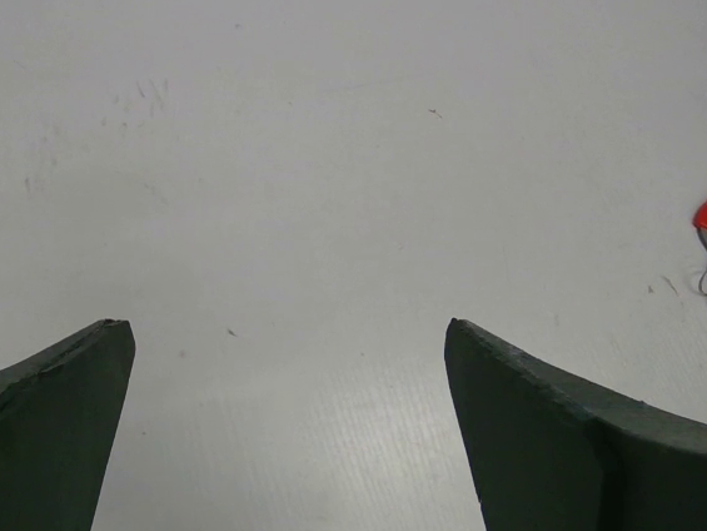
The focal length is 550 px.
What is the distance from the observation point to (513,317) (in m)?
0.40

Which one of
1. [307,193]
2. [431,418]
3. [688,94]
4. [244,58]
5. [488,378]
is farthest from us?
[688,94]

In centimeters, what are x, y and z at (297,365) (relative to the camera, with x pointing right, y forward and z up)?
(-3.9, 36.4, -6.7)

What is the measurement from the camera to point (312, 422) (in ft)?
1.16

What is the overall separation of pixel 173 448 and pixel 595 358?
0.29 metres

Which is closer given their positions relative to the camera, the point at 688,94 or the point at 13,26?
the point at 13,26

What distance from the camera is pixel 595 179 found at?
1.443 ft

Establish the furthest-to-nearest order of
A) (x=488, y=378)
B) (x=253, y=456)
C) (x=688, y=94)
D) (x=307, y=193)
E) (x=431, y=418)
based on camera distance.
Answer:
(x=688, y=94)
(x=307, y=193)
(x=431, y=418)
(x=253, y=456)
(x=488, y=378)

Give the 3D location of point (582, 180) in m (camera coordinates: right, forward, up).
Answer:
(0.174, 0.438, 0.065)

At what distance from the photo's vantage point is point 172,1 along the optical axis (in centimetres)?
44.9

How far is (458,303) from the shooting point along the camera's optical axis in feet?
1.29

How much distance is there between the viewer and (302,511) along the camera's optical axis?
33.6 cm

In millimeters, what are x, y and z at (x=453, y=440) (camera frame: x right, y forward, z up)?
(64, 362, -114)

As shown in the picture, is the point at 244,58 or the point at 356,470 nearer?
the point at 356,470

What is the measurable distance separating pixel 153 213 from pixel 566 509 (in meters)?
0.36

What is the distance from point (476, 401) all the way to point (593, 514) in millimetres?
49

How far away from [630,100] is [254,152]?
12.21 inches

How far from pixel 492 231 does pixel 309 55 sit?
20.5 cm

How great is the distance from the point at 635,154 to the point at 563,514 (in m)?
0.43

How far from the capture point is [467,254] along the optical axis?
40.6cm

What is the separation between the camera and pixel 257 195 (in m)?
0.40

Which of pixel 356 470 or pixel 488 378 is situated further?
pixel 356 470

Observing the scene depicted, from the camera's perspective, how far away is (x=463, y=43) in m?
0.47
